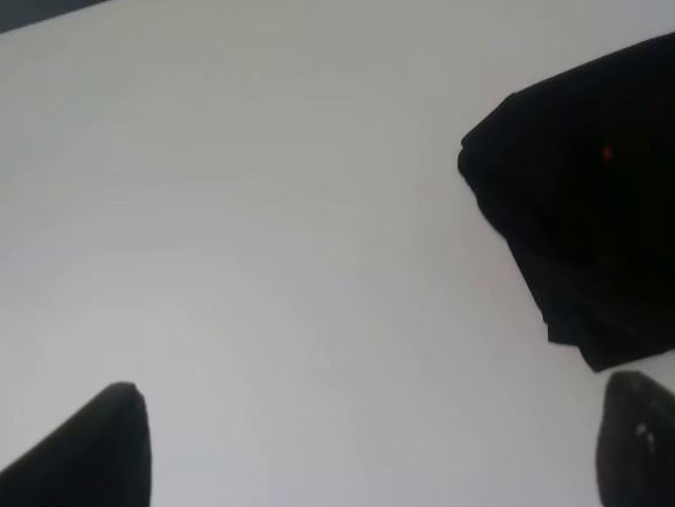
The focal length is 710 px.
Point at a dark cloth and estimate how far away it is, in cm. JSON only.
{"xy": [602, 211], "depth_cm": 43.1}
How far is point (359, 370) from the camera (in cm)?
45.4
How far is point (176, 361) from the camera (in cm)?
47.4
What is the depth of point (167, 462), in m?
0.467
